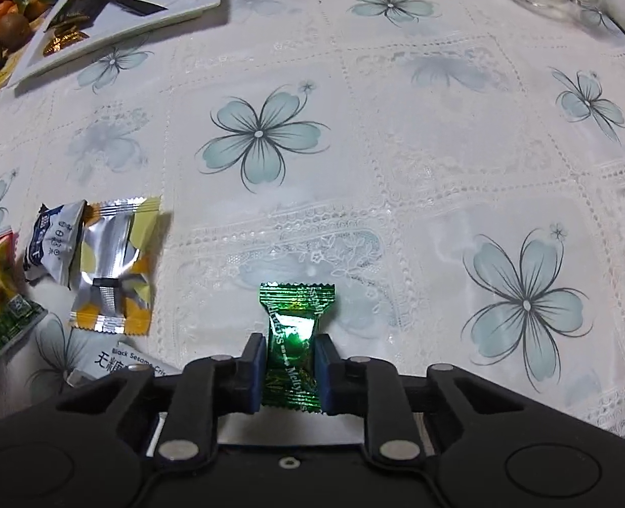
**Question:** Is a silver packet visible?
**Answer:** Yes.

**Question:** What's the camera depth reading for the blue packet in centimeters? Number only.
**Answer:** 17.5

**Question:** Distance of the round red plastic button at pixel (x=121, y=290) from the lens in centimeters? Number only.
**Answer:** No round red plastic button in view.

**Question:** In this picture, how far from the camera is the yellow packet at pixel (x=1, y=308) in centimeters? Number only.
**Answer:** 17.1

**Question:** Can you see a shiny green candy?
**Answer:** Yes.

